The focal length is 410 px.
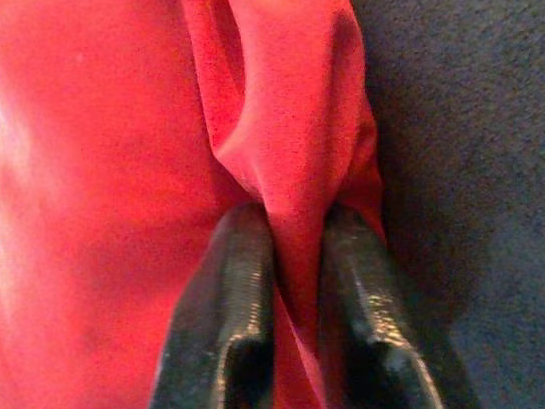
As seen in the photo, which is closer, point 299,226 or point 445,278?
point 299,226

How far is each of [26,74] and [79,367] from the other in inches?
3.28

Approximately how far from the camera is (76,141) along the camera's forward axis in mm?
107

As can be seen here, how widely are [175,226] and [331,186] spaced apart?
0.043 metres

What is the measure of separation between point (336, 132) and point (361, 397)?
0.048 metres

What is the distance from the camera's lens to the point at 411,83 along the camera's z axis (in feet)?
0.286

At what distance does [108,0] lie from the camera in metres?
0.099

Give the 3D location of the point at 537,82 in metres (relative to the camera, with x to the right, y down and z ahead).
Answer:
(0.052, -0.024, 0.080)

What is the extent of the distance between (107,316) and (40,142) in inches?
2.02

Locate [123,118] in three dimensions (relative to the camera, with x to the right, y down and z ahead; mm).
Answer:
(-39, -22, 104)

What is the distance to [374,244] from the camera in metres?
0.072

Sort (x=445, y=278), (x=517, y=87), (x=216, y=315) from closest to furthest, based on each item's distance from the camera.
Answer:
(x=216, y=315), (x=517, y=87), (x=445, y=278)

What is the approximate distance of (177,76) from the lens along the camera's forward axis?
0.099 m

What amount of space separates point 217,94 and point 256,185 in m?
0.025

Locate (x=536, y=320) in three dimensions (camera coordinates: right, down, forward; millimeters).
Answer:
(59, 26, 93)

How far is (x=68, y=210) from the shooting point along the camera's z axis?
0.362 ft

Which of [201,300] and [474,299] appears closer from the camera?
[201,300]

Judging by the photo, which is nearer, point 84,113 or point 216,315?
point 216,315

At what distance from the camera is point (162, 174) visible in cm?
10.1

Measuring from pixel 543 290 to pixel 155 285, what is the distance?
0.090 m

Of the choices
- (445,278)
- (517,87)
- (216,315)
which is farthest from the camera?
(445,278)

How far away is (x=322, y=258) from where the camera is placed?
76 millimetres

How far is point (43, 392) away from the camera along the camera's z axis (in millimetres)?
121
